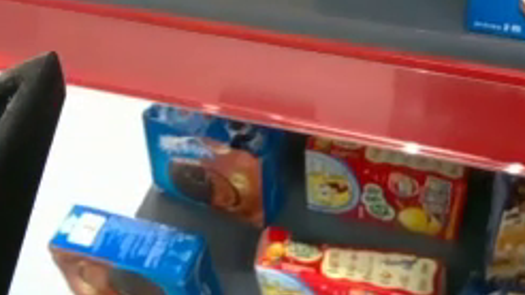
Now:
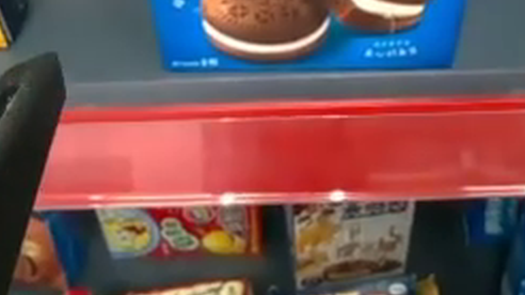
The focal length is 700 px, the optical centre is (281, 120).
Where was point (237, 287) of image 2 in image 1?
[431, 265]
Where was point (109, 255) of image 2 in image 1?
[306, 206]
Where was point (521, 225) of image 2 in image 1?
out of view
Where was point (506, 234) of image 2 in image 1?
out of view
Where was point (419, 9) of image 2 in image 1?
out of view
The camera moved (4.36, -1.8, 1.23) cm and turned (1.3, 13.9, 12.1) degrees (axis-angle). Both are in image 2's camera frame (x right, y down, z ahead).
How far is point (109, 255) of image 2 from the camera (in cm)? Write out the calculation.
In image 1: (306, 206)
Lens distortion: small
Without the rotation = (306, 206) rotated by (-1.3, -13.9, -12.1) degrees = (155, 235)
Parallax in x = 155 - 109 = 46 px
Pixels from centre = 155 - 281 = -126 px
Depth = (focal length * move right - pixels from centre * move ahead) / parallax = (700 * 4.36 - (-126) * 1.23) / 46 = (3052 - (-154.98)) / 46 = 3206.98 / 46 = 69.7 cm
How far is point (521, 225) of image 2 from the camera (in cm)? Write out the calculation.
In image 1: out of view, so can't triangulate
Depth ≈ 57.6 cm
